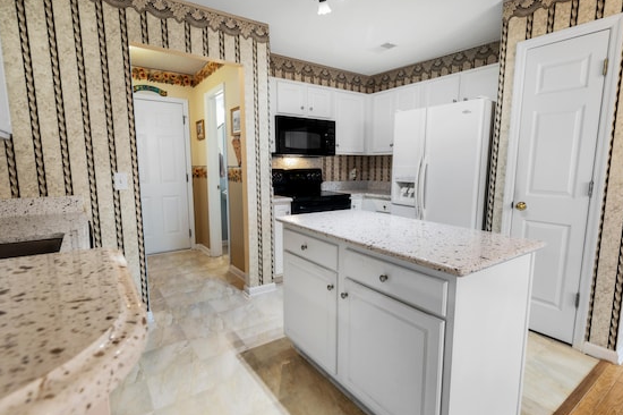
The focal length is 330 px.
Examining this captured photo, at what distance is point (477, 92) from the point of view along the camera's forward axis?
10.7 feet

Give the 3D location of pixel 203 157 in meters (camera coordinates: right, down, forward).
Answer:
(-1.43, -0.67, 4.50)

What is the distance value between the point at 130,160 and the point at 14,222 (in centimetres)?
81

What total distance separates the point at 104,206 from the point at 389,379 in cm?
224

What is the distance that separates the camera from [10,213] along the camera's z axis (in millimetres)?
2165

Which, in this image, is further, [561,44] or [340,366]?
[561,44]

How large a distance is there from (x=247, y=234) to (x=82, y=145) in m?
1.43

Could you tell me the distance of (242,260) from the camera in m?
3.59

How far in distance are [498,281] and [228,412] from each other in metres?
1.46

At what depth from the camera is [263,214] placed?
10.5 ft

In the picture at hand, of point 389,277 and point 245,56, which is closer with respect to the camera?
point 389,277

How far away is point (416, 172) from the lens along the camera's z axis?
3189mm

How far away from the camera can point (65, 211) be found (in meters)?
2.32

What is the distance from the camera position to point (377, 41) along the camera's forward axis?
3.27m

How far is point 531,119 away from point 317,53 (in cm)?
233

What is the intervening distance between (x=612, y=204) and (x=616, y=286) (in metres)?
0.52

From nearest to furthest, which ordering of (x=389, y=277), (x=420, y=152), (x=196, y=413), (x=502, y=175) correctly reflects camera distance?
(x=389, y=277)
(x=196, y=413)
(x=502, y=175)
(x=420, y=152)

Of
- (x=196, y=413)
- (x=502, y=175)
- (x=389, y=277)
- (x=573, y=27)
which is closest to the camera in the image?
(x=389, y=277)

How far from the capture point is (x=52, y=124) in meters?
2.27

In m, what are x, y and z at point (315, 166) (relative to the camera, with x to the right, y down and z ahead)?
(0.06, -0.55, 4.45)

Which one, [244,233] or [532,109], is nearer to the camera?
[532,109]

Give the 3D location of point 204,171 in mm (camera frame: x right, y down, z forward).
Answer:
(-1416, -476, 4504)

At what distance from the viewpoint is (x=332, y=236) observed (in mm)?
1639
